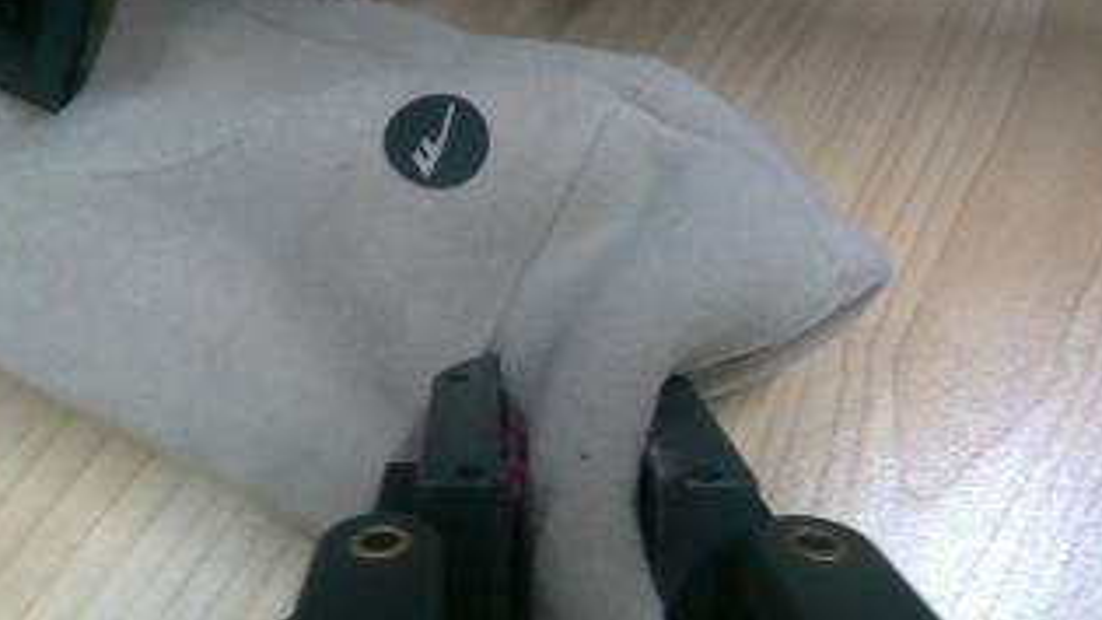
- I'm about to grab the small dark round logo located at (x=439, y=127). How wide is it?
- roughly 0.018 m
